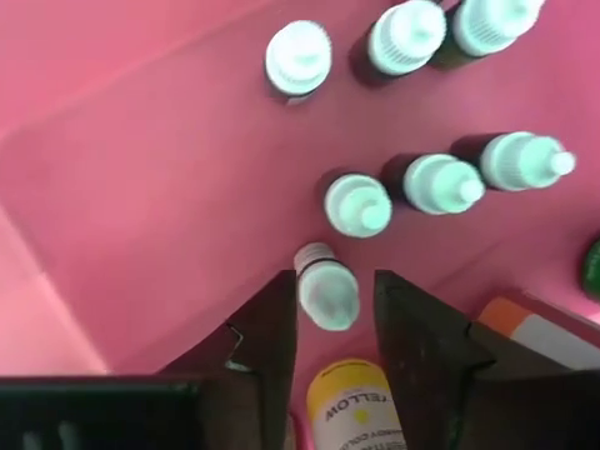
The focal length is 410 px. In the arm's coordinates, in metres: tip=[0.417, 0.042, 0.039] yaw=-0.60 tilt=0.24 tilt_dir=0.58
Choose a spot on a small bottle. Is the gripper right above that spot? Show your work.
Small bottle: at (326, 280)
Where the gripper would land: (343, 292)
Offset right in the image ≈ -0.004 m
Offset up in the image ≈ 0.003 m
Image right, in the arm's axes = (cos(yaw), sin(yaw)) = (cos(-0.60), sin(-0.60)) = (0.825, -0.565)
Image up, in the arm's axes = (-sin(yaw), cos(yaw)) = (0.565, 0.825)
Move = offset right × image right + offset up × image up = -0.004 × (0.825, -0.565) + 0.003 × (0.565, 0.825) = (-0.002, 0.005) m
Target = tip + move = (0.417, 0.042) + (-0.002, 0.005) = (0.415, 0.047) m
Length of the move = √((-0.002)² + 0.005²) = 0.005 m
Lined up (within 0.02 m)? 0.005 < 0.02, so yes
